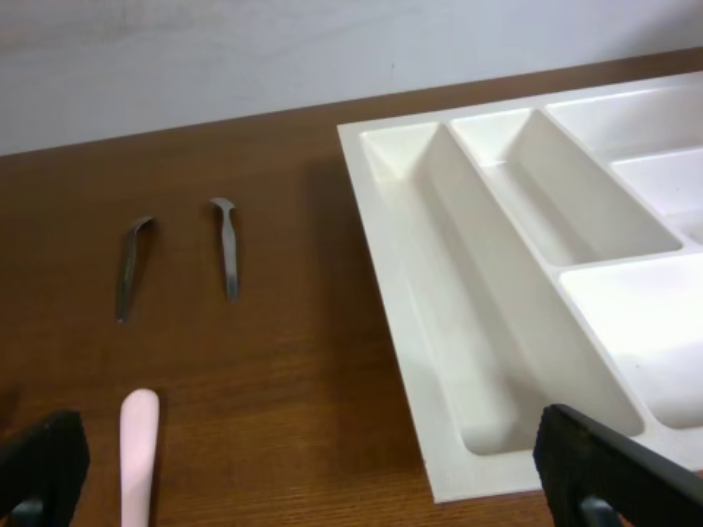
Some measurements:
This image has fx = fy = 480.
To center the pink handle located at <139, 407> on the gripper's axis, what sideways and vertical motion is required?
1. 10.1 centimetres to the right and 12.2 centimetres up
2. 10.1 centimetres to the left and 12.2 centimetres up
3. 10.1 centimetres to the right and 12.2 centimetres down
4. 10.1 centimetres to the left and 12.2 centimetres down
4
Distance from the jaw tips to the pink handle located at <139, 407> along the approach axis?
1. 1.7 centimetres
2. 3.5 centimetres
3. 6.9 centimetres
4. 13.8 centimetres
4
